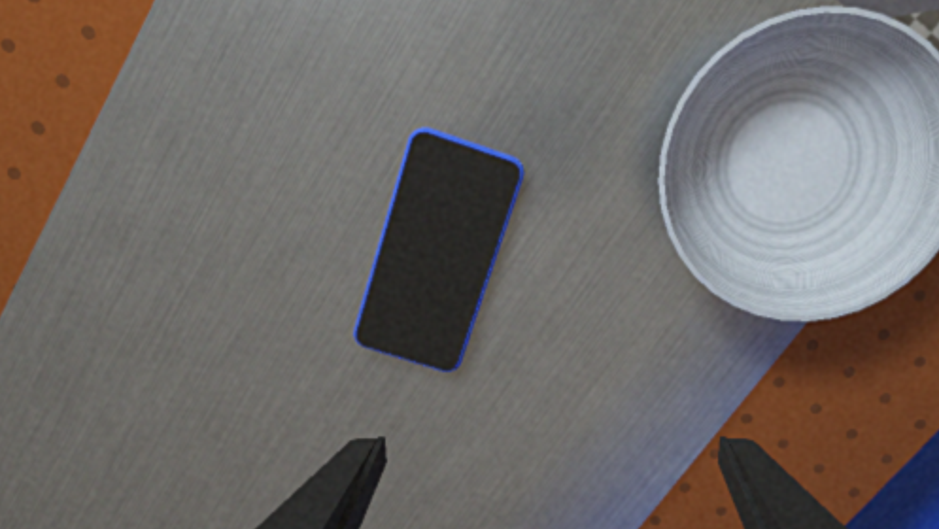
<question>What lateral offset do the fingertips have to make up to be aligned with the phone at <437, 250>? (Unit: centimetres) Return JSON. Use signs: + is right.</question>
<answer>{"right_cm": -7.2}</answer>
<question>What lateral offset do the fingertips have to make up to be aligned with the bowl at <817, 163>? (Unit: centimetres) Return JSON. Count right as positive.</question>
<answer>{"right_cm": 16.0}</answer>
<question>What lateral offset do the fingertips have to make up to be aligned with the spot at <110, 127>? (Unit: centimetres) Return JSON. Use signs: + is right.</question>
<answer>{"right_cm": -26.4}</answer>
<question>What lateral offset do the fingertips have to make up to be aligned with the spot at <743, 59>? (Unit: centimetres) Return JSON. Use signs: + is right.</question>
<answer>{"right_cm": 10.5}</answer>
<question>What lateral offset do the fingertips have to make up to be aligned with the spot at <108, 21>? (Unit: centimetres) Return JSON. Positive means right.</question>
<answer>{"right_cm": -25.6}</answer>
